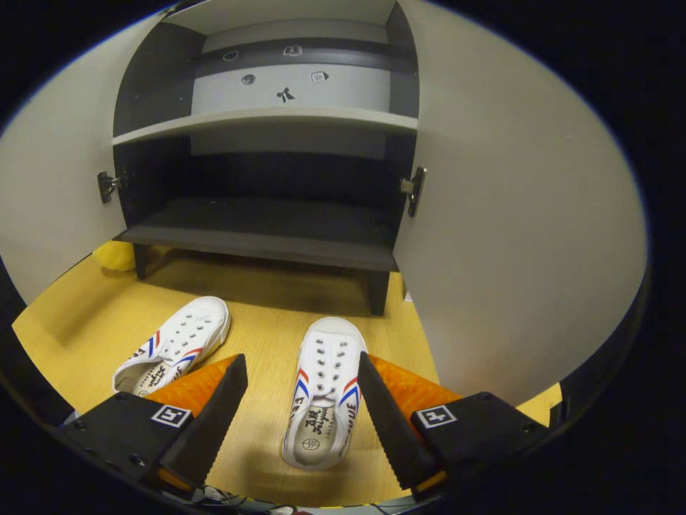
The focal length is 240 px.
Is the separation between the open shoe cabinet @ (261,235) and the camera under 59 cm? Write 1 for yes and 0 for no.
1
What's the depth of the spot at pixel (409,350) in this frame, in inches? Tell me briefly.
The estimated depth of the spot at pixel (409,350) from the camera is 11.9 in.
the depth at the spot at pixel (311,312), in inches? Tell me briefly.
The spot at pixel (311,312) sits 13.8 in from the camera.
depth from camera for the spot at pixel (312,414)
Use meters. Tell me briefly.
Along the camera's viewing axis, the spot at pixel (312,414) is 0.170 m out.
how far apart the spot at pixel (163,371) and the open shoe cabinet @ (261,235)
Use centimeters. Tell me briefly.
Straight-line distance, the spot at pixel (163,371) to the open shoe cabinet @ (261,235): 24.8 cm.
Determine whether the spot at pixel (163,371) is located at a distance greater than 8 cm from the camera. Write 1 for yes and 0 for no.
1
